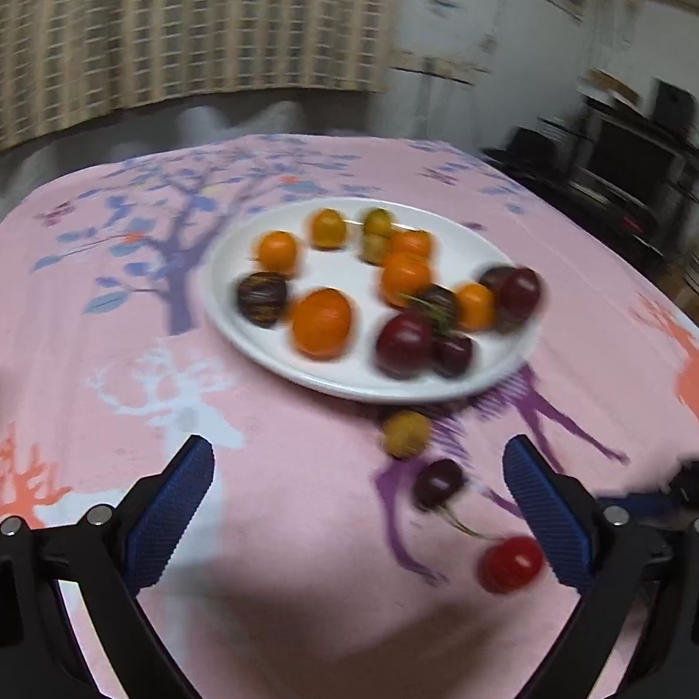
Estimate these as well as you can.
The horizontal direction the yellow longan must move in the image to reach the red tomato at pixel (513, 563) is right.
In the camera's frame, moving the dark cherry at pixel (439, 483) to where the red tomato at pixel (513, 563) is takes 2.9 centimeters right, 3.0 centimeters down and 3.3 centimeters back.
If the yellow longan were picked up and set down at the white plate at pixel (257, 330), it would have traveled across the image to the left.
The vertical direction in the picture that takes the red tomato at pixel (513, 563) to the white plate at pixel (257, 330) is up.
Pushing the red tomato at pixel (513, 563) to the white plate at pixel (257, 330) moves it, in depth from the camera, farther
